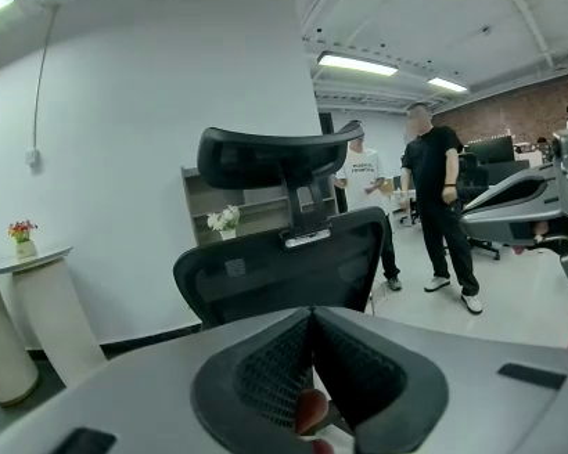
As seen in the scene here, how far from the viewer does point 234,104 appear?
1224 millimetres

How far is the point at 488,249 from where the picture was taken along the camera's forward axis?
5.783 feet

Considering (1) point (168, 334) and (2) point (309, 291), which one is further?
(1) point (168, 334)

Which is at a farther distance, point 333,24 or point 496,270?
point 333,24

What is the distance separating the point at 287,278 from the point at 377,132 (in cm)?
495.8

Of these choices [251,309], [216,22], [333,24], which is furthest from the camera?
[333,24]

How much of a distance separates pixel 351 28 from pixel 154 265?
10.103 feet

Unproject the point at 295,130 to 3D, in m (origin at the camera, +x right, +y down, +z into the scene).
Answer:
(0.071, -0.668, 1.360)

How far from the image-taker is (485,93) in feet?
9.46

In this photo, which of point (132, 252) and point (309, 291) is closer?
point (309, 291)

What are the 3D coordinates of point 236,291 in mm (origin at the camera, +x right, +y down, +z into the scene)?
(-100, 133, 428)

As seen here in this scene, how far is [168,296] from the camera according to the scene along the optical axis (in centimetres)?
117.9

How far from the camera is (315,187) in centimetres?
38.0

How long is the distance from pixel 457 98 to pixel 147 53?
6012mm

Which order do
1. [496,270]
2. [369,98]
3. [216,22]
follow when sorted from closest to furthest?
[216,22]
[496,270]
[369,98]

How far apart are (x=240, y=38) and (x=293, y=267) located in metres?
1.65

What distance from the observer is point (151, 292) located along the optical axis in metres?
1.15

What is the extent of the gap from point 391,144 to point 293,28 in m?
4.04

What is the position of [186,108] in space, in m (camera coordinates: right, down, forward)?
(-0.621, -0.715, 1.137)

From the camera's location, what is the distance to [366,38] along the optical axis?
1970 mm

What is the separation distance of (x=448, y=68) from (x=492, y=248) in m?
3.41

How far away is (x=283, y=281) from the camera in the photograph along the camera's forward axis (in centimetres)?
45.0

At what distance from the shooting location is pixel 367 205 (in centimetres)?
178.1
